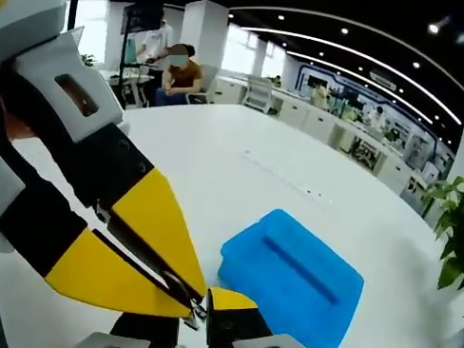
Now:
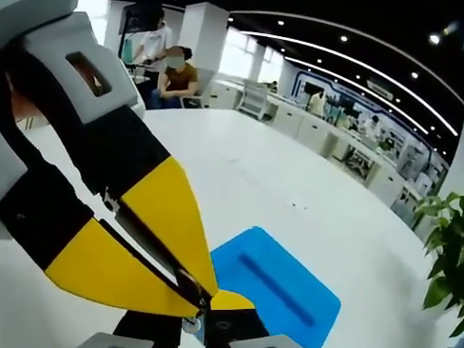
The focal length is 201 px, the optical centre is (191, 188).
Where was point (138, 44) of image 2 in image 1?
[140, 43]
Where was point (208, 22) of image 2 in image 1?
[209, 19]
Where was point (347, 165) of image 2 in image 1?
[354, 157]
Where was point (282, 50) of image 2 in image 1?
[284, 45]
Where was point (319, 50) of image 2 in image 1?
[321, 44]
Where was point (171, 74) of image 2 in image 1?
[175, 72]
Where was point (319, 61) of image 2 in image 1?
[320, 54]
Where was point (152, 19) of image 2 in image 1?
[153, 18]
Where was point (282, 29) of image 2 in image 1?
[283, 24]
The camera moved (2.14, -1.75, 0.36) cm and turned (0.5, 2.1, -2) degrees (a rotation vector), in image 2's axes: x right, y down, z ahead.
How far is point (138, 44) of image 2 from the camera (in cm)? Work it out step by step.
Match in image 1: (140, 43)
Lens distortion: too large to triangulate
Depth by eye ≈ 206.5 cm
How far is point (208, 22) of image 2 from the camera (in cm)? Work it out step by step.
Match in image 1: (209, 19)
Lens distortion: too large to triangulate
Depth by eye ≈ 323.0 cm
